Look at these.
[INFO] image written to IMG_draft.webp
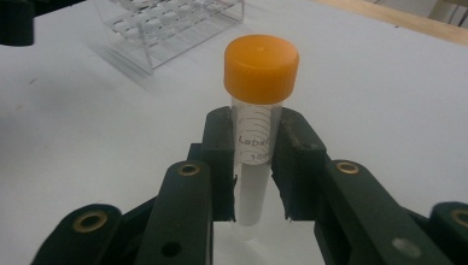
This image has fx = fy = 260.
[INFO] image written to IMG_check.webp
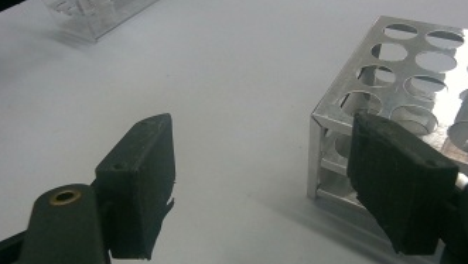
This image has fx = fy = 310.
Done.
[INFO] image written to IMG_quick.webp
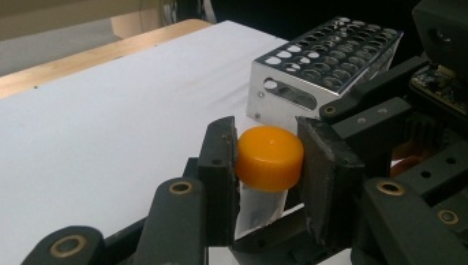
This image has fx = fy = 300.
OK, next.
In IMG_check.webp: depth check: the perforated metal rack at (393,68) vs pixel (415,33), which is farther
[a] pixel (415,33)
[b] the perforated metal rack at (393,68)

[a]

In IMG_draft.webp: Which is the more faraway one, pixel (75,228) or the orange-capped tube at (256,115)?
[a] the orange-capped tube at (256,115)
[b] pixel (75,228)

[a]

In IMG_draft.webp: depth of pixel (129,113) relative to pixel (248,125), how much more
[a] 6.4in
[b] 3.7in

[a]

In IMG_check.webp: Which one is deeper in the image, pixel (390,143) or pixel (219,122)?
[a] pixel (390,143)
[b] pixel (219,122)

[b]

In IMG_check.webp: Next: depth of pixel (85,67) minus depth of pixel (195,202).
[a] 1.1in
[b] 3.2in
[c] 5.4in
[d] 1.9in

[c]

